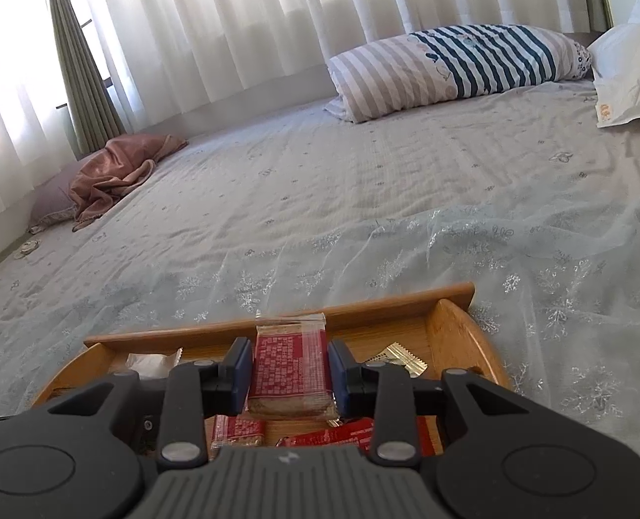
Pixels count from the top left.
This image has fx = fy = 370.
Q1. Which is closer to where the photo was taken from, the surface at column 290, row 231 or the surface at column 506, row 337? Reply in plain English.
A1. Between the surface at column 506, row 337 and the surface at column 290, row 231, the nearer to the camera turns out to be the surface at column 506, row 337.

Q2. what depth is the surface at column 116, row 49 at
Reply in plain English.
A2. The z-distance from the camera to the surface at column 116, row 49 is 50.3 inches.

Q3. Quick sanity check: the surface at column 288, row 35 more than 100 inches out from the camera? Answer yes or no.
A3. No

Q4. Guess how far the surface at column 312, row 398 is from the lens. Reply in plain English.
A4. Along the camera's viewing axis, the surface at column 312, row 398 is 4.5 inches out.

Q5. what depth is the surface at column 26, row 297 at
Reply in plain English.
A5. In camera coordinates, the surface at column 26, row 297 has a depth of 21.5 inches.

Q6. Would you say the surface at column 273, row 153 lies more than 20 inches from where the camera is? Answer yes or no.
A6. Yes

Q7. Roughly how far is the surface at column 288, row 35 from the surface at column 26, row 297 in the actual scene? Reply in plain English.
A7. Taking depth into account, the surface at column 288, row 35 and the surface at column 26, row 297 are 50.8 inches apart.

